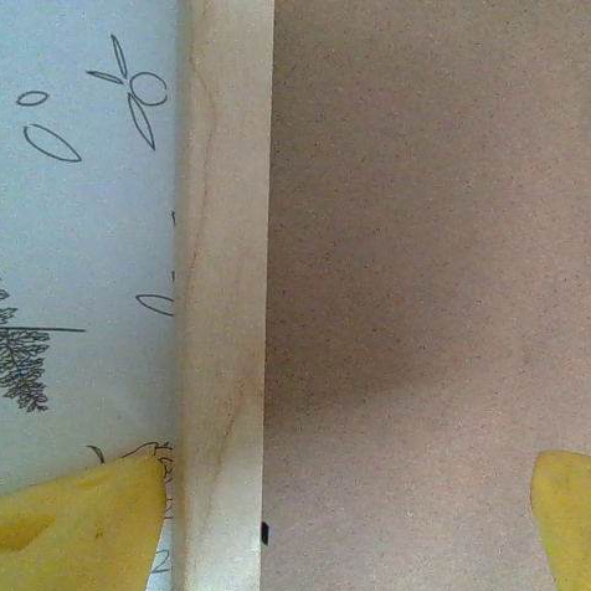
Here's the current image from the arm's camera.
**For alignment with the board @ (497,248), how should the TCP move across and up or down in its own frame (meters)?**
right: 0.044 metres, up: 0.024 metres

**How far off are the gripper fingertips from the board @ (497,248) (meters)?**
0.079 metres

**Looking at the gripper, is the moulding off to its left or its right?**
left

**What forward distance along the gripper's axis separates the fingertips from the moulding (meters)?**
0.015 metres

